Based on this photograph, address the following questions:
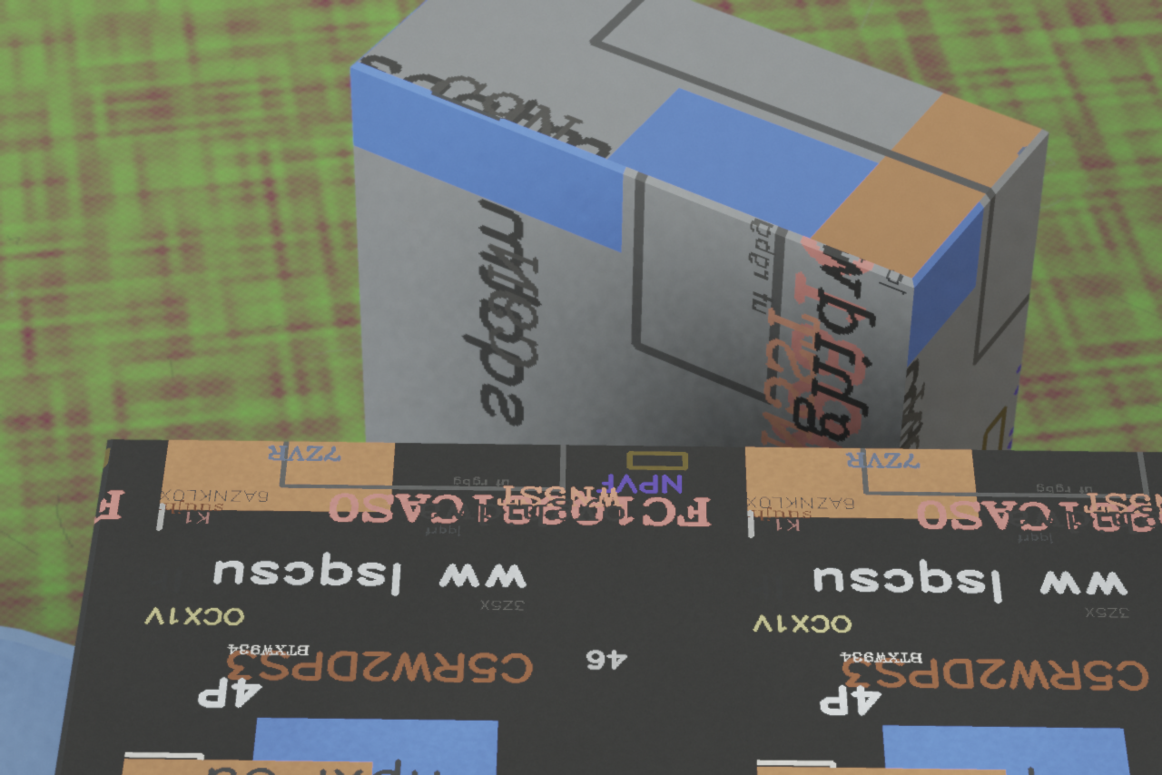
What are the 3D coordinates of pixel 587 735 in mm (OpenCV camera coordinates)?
(1, 37, 379)

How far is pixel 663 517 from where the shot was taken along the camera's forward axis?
1.326ft

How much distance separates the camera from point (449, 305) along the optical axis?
0.54 metres

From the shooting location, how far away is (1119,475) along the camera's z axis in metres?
0.41

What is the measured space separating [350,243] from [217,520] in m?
0.37

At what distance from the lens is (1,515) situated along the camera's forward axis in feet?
2.33

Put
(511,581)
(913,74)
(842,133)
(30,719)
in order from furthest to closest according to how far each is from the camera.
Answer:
(913,74)
(30,719)
(842,133)
(511,581)

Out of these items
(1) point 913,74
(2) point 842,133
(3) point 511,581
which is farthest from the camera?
(1) point 913,74

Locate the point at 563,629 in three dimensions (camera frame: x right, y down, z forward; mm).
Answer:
(-2, 26, 391)

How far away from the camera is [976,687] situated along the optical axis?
385mm

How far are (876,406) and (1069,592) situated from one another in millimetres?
111

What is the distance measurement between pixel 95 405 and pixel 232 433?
0.097 ft

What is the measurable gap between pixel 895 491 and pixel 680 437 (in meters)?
0.12

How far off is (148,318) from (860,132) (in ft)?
0.91

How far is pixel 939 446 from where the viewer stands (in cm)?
52.2

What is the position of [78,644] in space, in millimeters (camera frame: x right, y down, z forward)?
(-54, 28, 389)

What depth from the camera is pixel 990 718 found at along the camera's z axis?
15.03 inches

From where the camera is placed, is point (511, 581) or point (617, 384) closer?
point (511, 581)

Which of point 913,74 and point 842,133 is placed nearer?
point 842,133

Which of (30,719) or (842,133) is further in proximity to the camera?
(30,719)

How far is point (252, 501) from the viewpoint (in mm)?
406

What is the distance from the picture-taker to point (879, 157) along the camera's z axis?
507mm

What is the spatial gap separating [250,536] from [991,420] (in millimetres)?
170
